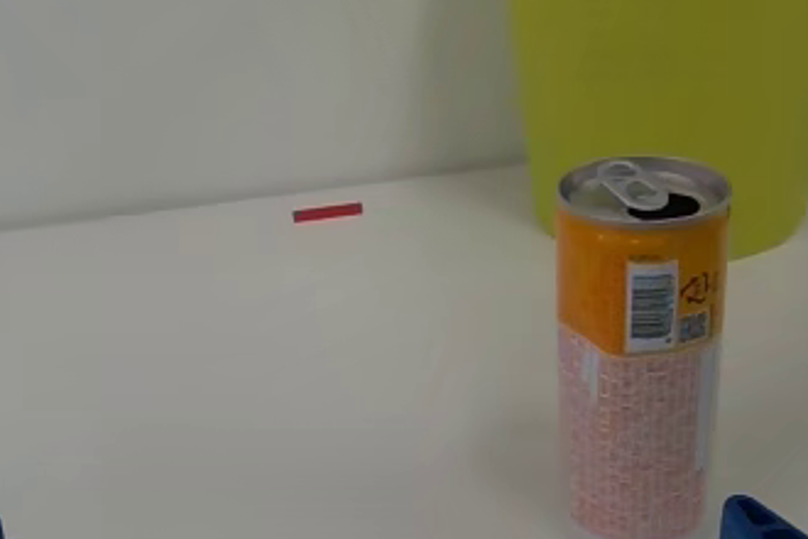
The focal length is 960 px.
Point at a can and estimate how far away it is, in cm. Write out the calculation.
Location: (642, 268)
Opposite edges: (560, 352), (719, 361)
Span in the image = √((719 − 560)² + (361 − 352)²) = 159 px
True span ≈ 5.0 cm
Distance from the camera = focal length × true span ÷ span in the image = 960 × 5.0 ÷ 159 = 30.2 cm
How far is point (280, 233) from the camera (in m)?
0.620
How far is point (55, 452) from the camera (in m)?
0.435
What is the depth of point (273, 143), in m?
0.657
